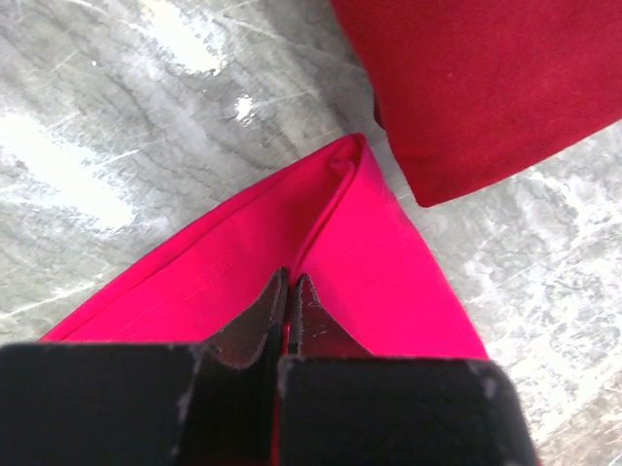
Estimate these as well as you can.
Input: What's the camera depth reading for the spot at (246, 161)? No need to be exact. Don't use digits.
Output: eighteen centimetres
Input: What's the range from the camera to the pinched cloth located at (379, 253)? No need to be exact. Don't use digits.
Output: twenty-one centimetres
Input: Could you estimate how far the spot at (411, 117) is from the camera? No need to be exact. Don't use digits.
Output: thirteen centimetres
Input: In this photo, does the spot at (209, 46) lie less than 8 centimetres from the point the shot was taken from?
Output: no
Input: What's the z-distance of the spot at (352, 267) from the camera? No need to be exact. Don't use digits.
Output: twenty centimetres
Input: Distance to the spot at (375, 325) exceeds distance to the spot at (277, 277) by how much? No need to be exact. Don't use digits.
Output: eight centimetres
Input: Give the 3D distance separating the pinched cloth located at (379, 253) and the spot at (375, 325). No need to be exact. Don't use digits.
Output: four centimetres
